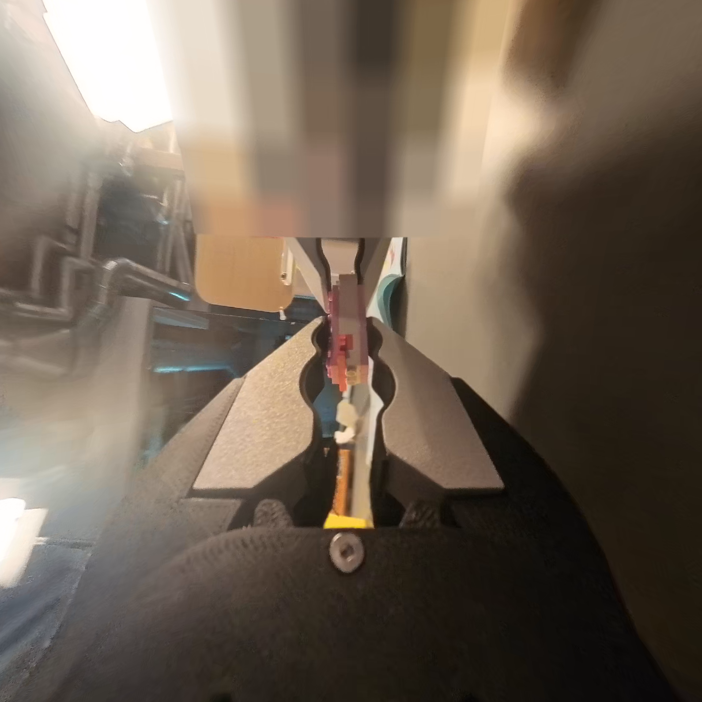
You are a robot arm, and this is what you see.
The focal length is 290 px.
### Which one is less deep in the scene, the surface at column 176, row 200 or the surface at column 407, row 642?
surface at column 407, row 642

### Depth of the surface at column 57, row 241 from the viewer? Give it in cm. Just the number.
249

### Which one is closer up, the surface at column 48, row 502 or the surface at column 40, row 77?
surface at column 40, row 77

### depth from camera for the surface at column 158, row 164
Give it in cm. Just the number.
279

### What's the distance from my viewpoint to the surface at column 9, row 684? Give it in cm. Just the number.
235

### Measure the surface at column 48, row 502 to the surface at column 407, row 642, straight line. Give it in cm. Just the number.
398

